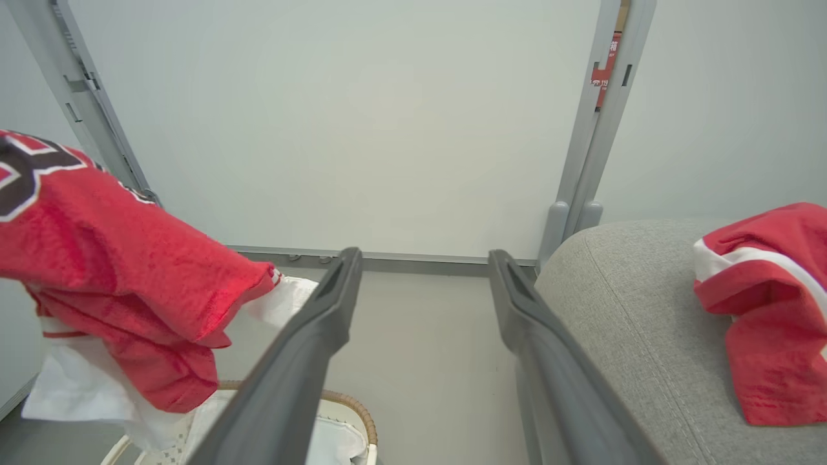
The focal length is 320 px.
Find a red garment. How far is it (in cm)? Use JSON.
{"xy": [762, 257], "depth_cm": 18.5}
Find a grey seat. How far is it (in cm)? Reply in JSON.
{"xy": [616, 279], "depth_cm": 32.8}
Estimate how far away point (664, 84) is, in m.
0.531
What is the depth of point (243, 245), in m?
0.814
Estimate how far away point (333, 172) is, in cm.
67.8
